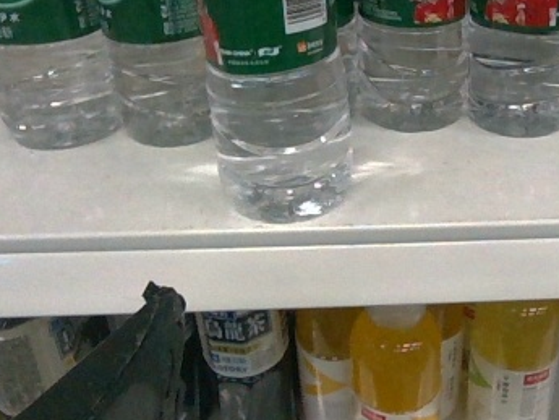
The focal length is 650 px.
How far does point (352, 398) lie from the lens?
0.46 meters

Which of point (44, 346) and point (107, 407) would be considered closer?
point (107, 407)

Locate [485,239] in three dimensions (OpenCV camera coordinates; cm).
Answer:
(9.2, 1.4, 28.1)

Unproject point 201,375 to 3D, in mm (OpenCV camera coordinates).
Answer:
(-59, 130, 539)

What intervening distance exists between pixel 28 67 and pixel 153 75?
62mm

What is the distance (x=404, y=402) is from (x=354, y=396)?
43 millimetres

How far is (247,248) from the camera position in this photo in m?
0.29

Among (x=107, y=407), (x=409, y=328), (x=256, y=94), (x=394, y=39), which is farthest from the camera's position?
(x=409, y=328)

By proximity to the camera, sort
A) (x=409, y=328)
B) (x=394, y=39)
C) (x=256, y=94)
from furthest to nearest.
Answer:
(x=409, y=328), (x=394, y=39), (x=256, y=94)

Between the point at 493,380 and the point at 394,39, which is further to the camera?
the point at 493,380

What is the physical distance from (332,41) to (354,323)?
25.0 cm

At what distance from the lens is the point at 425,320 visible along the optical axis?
1.380 ft

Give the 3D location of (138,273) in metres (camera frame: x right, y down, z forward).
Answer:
(-0.059, 0.027, 0.295)

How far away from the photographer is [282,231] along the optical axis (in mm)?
289

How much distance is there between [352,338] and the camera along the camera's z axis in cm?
44.6

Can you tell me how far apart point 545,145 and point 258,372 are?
26.1cm

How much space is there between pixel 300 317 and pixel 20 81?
0.804ft

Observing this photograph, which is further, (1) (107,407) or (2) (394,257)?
(2) (394,257)

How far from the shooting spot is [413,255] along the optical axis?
0.911ft

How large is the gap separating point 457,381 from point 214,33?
0.38 metres

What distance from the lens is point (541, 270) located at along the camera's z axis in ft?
0.90

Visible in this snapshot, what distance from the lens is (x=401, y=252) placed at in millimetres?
278

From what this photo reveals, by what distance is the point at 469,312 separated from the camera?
476mm
